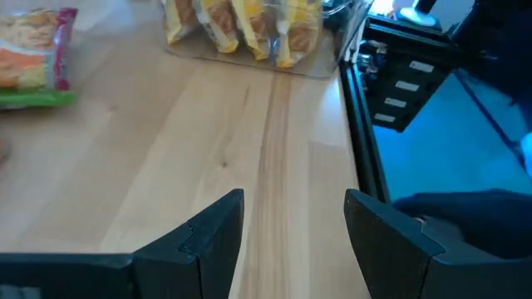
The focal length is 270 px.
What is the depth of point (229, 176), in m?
0.233
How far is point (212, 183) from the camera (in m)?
0.225
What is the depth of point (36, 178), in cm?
19.9
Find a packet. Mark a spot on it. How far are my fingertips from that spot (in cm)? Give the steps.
Where the fingertips would meet: at (293, 199), depth ≈ 11.0 cm
Packet: at (209, 15), depth ≈ 31.6 cm
Ahead = object depth - fingertip depth = 31.6 - 11.0 = 20.6 cm
Right of the fingertips ≈ -7.9 cm
Down from the fingertips ≈ -18.1 cm
Straight-line distance = √(ahead² + right² + down²) = √(20.6² + (-7.9)² + (-18.1)²) = 28.5 cm
